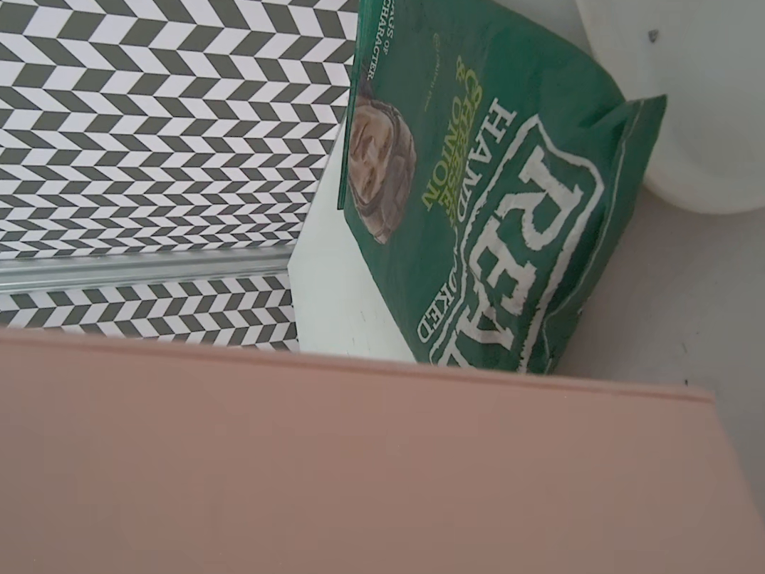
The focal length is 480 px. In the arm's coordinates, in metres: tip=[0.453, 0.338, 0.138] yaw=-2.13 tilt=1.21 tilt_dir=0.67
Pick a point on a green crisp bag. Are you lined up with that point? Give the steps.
Green crisp bag: at (486, 152)
Spot straight below the gripper: (750, 429)
Gap right in the picture: about -0.089 m
Gap up in the picture: about 0.079 m
Picture right, in the arm's axes = (cos(yaw), sin(yaw)) = (cos(-2.13), sin(-2.13)) = (-0.531, -0.848)
Picture up, in the arm's axes = (-sin(yaw), cos(yaw)) = (0.848, -0.531)
Move = gap right * picture right + gap up * picture up = -0.089 * (-0.531, -0.848) + 0.079 * (0.848, -0.531) = (0.114, 0.034) m
New position = tip + move = (0.453, 0.338) + (0.114, 0.034) = (0.567, 0.372) m
Length of the move = sqrt(0.114^2 + 0.034^2) = 0.119 m
Lined up (within 0.02 m)? 0.119 >= 0.02, so no
